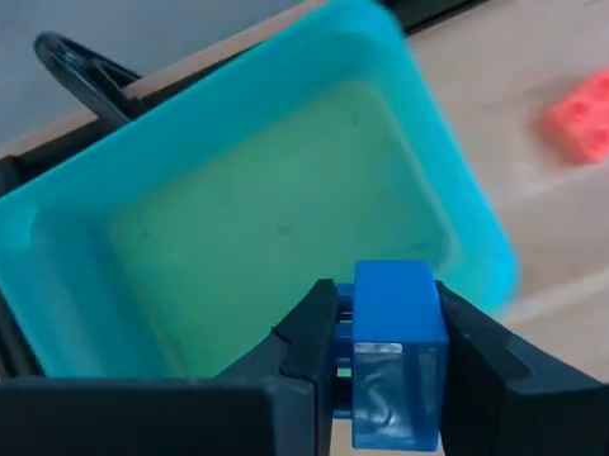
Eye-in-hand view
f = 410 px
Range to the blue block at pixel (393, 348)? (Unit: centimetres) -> 7.3
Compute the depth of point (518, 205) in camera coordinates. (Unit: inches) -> 7.9
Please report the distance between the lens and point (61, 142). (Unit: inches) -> 9.1
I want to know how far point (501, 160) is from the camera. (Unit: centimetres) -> 20.0
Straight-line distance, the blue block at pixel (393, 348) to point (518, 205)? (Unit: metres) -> 0.161
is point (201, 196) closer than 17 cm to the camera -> no
